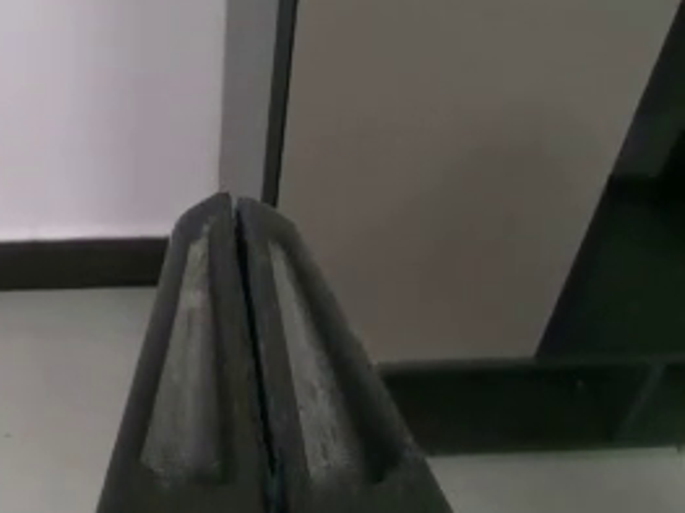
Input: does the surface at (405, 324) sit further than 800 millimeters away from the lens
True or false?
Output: false
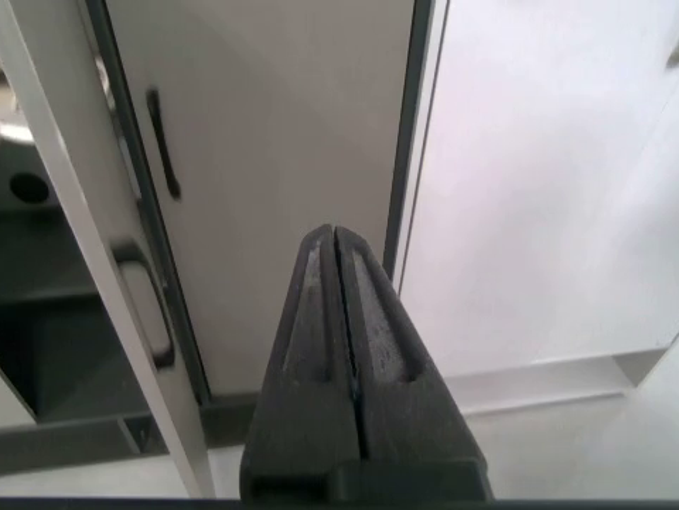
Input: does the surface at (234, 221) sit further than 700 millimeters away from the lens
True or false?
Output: false
